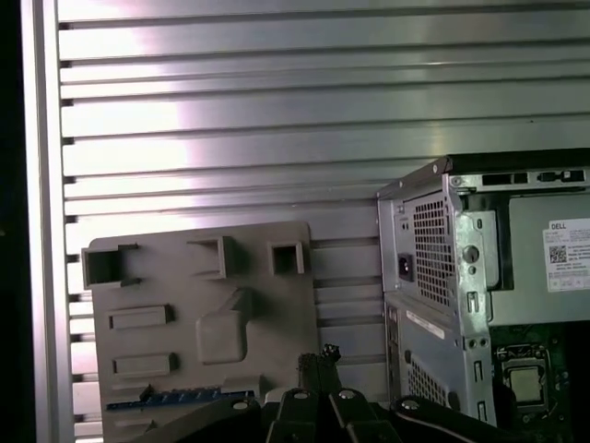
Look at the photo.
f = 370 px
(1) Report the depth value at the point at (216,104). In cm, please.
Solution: about 37.3 cm
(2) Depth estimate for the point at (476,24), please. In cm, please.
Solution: about 38.2 cm
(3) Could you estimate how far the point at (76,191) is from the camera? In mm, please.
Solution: about 368 mm
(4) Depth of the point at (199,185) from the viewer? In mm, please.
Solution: about 370 mm
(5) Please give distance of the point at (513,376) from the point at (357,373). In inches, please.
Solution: about 5.9 in
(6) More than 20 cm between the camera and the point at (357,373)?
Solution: yes
